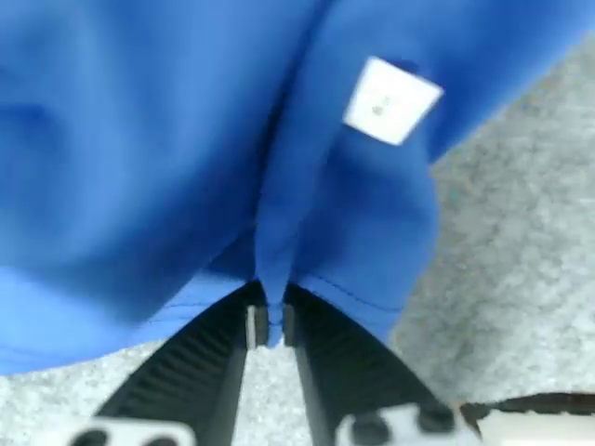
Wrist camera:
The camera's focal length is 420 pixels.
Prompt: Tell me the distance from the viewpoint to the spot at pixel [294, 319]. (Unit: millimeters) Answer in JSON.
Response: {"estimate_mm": 120}

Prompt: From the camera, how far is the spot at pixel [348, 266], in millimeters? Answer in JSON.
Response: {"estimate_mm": 133}

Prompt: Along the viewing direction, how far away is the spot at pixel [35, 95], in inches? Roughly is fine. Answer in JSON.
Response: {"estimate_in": 4}

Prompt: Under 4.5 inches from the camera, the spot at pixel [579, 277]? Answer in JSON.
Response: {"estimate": false}

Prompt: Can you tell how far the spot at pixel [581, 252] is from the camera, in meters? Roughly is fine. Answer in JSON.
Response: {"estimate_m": 0.14}

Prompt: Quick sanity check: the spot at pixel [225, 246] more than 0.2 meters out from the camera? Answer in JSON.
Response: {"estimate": false}

